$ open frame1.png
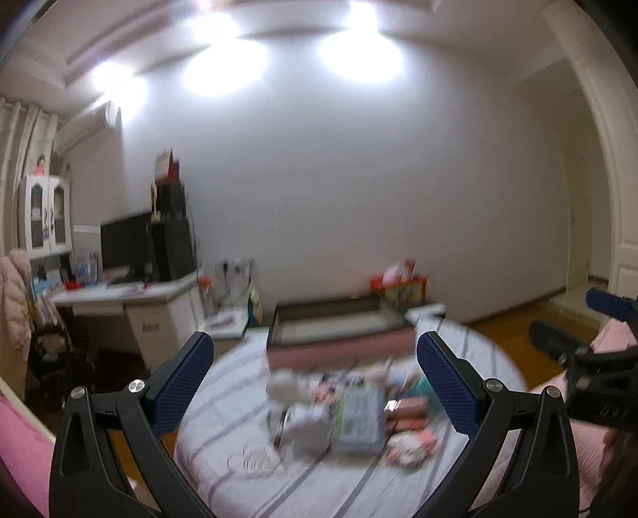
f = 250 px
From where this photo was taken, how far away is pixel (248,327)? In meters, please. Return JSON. {"estimate_m": 1.37}
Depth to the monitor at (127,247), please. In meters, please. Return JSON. {"estimate_m": 1.32}
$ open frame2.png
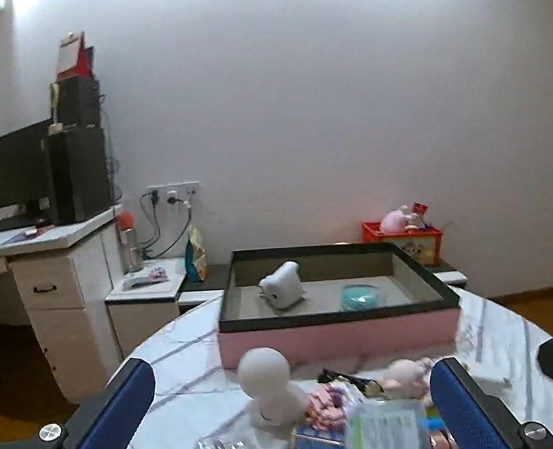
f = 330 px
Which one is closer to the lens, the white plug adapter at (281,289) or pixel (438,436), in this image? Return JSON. {"estimate": "pixel (438,436)"}
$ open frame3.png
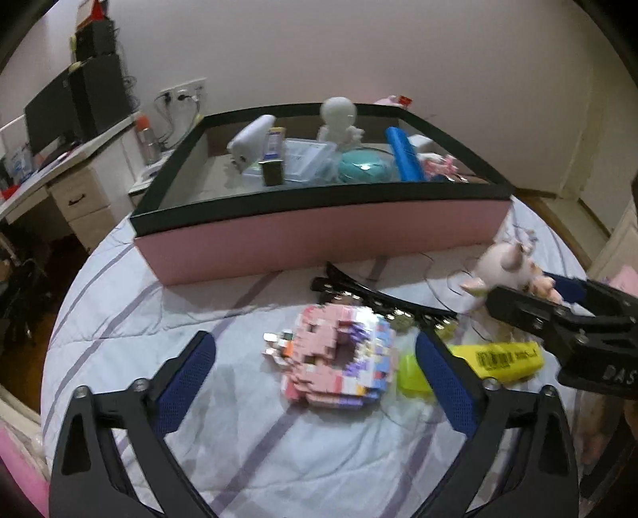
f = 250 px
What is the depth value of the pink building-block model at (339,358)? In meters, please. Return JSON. {"estimate_m": 0.11}
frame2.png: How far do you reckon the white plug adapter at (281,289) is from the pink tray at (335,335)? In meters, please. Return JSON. {"estimate_m": 0.13}
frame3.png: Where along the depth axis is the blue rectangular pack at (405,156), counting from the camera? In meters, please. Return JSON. {"estimate_m": 0.18}
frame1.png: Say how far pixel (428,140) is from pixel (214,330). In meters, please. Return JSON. {"estimate_m": 1.92}
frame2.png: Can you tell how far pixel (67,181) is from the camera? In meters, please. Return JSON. {"estimate_m": 1.08}
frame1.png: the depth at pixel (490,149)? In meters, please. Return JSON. {"estimate_m": 1.55}
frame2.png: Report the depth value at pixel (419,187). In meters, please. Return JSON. {"estimate_m": 1.52}
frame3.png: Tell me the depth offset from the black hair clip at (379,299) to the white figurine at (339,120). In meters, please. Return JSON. {"estimate_m": 0.12}
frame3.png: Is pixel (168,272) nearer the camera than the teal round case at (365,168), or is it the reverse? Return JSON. {"estimate": "pixel (168,272)"}
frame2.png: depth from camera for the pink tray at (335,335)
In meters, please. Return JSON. {"estimate_m": 0.34}
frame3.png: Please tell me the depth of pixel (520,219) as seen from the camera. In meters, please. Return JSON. {"estimate_m": 0.21}
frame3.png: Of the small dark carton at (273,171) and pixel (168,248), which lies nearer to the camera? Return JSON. {"estimate": "pixel (168,248)"}
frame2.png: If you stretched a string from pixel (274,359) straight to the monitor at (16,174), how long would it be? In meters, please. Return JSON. {"estimate_m": 1.60}
